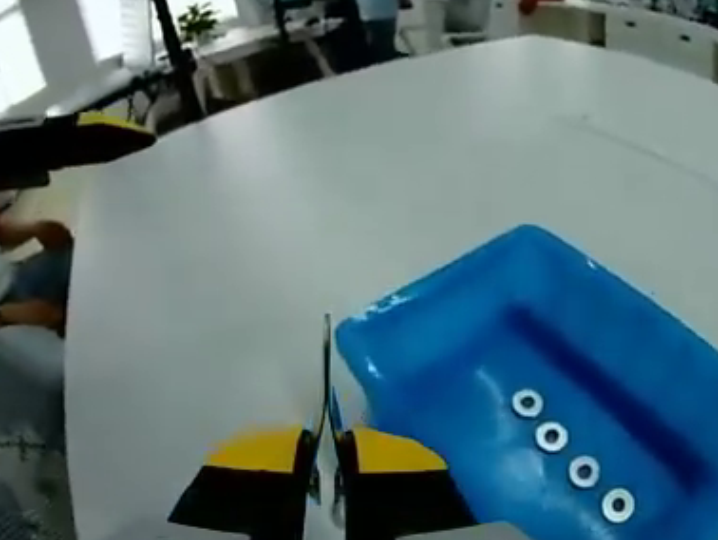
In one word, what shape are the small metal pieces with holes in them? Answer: Round
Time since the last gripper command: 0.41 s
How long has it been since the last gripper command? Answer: It has been 0.41 s since the last gripper command.
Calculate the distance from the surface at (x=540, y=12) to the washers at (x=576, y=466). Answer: 2926 millimeters
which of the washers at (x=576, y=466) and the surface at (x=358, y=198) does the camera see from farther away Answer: the surface at (x=358, y=198)
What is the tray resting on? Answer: On a white table
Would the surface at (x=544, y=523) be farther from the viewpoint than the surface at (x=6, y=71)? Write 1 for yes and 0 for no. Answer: 0
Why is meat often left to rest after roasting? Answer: To help it keep its juices
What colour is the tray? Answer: The tray is blue.
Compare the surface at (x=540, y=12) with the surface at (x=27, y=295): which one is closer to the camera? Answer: the surface at (x=27, y=295)
